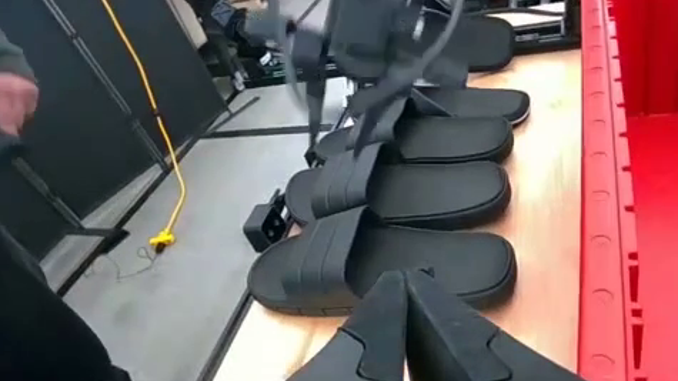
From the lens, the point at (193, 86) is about 273.3 centimetres away.
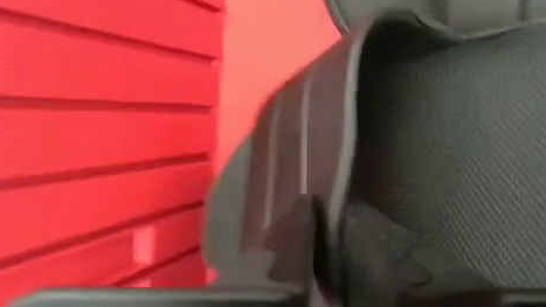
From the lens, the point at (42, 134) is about 16.4 centimetres away.
